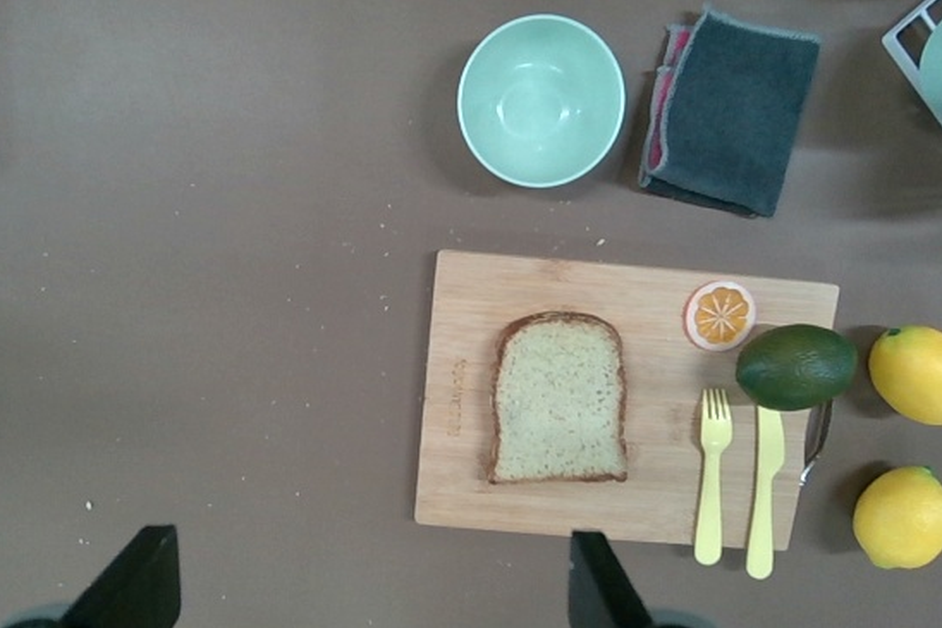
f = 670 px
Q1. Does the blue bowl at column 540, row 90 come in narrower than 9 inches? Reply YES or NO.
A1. YES

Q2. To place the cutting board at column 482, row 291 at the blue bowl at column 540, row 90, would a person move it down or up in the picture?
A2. up

